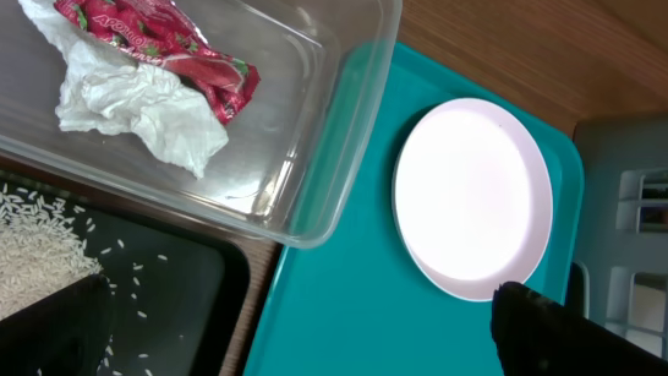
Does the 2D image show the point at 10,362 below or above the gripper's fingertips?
In the 2D image, the point at 10,362 is below the gripper's fingertips.
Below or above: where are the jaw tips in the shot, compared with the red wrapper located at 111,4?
In the shot, the jaw tips are below the red wrapper located at 111,4.
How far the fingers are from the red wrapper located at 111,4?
I estimate 0.237 m.
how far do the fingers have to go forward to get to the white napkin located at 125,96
0.177 m along the approach axis.
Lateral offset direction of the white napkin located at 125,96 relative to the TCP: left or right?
It's left for the white napkin located at 125,96.
